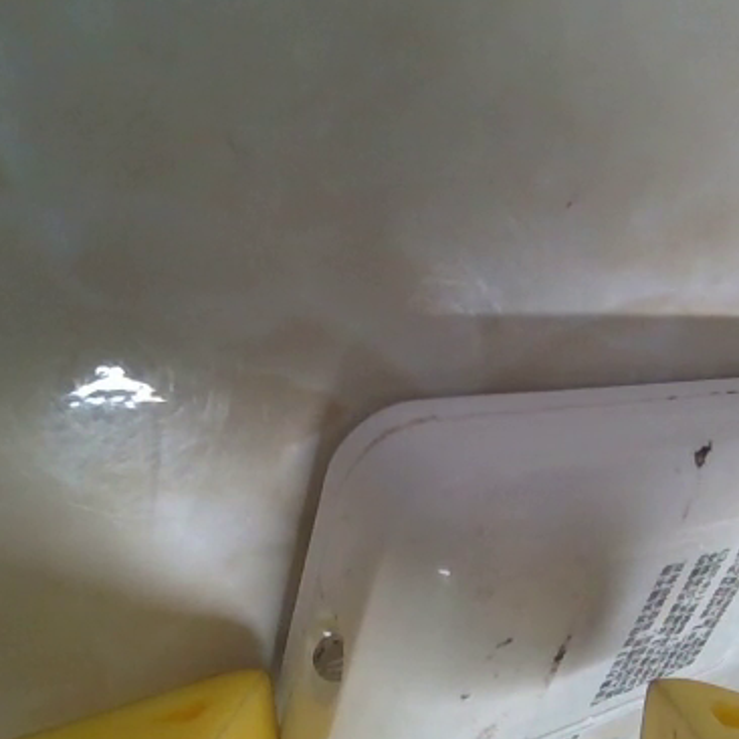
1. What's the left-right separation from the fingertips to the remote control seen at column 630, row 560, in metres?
0.018 to the right
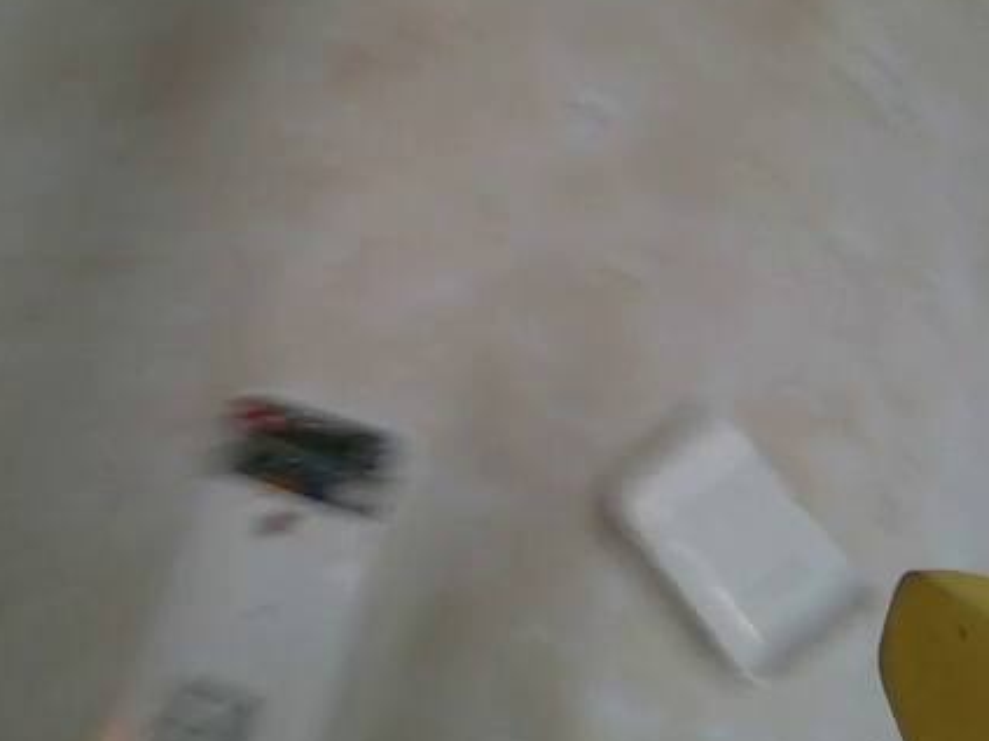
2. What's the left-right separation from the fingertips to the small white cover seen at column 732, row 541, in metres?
0.073 to the right
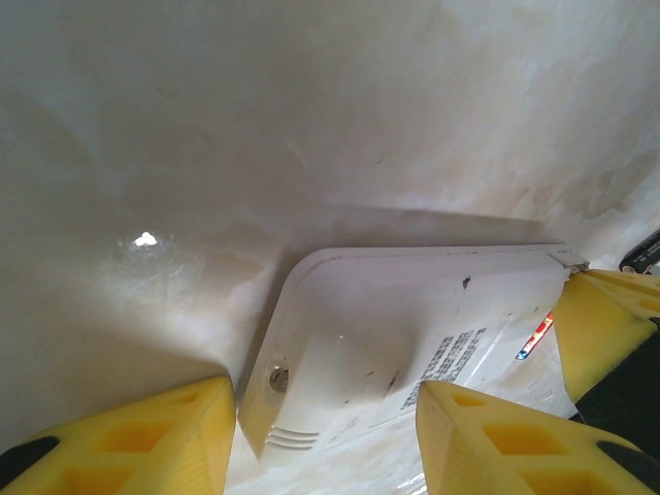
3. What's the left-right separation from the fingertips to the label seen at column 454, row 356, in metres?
0.033 to the right
